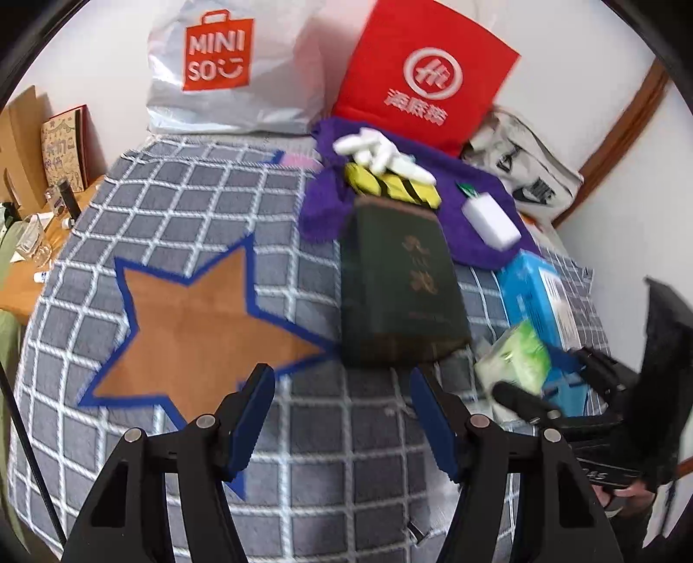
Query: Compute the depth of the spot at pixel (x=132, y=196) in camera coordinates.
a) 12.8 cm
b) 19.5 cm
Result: b
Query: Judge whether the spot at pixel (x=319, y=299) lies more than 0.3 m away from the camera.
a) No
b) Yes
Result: a
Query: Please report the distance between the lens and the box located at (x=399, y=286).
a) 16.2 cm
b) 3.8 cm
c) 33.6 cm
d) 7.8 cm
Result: a
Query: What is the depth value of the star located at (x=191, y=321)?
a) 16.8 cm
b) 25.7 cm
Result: a
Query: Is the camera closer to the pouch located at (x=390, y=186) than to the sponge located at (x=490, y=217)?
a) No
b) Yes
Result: b
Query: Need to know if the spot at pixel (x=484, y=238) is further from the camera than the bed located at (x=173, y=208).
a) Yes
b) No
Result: a
